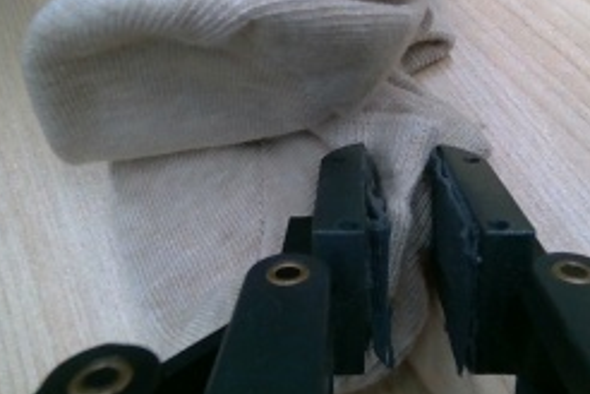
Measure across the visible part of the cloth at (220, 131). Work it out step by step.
Real span ≈ 8.3 cm
Endpoints: (47, 134), (476, 127)
Span in the image = √((476 − 47)² + (134 − 127)²) = 429 px
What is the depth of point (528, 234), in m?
0.07
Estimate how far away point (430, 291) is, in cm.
9.1
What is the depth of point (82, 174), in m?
0.12
